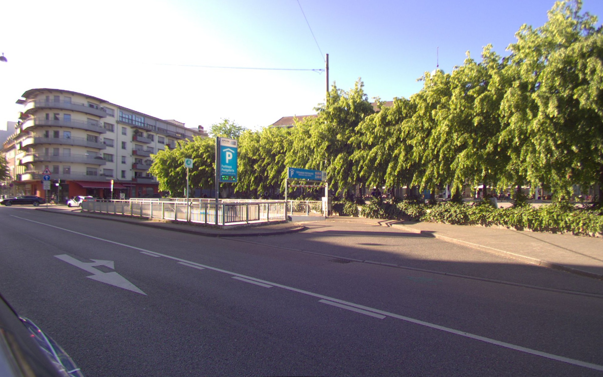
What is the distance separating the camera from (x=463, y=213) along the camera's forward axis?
45.8 ft

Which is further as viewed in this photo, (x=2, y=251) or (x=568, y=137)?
(x=568, y=137)

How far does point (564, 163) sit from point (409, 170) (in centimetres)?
648

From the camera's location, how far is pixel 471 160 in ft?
40.7

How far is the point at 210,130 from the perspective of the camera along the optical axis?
50.2 metres

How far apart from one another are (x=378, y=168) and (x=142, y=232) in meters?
12.1

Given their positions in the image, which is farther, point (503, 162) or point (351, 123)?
point (351, 123)

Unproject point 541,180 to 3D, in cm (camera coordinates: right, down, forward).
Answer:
(880, -24, 1128)

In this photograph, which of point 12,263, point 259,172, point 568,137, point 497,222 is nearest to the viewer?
point 12,263

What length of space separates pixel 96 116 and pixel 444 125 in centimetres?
5954

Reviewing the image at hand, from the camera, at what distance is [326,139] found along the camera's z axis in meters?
19.9

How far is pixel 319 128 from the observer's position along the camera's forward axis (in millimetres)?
21987

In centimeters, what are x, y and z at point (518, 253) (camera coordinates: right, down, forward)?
(548, 160, 776)

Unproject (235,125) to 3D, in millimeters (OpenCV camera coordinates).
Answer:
(-11393, -11204, 58024)

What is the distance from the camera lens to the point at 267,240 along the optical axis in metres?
11.1

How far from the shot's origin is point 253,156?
93.0ft

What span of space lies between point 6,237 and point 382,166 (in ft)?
53.5

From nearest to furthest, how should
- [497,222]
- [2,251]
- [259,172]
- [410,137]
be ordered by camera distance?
[2,251] → [497,222] → [410,137] → [259,172]

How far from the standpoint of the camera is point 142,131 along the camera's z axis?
6696 centimetres

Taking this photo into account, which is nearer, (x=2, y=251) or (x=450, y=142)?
(x=2, y=251)

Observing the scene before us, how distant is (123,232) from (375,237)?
10362mm

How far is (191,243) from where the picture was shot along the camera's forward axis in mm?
10541

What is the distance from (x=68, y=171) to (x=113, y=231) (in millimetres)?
49532
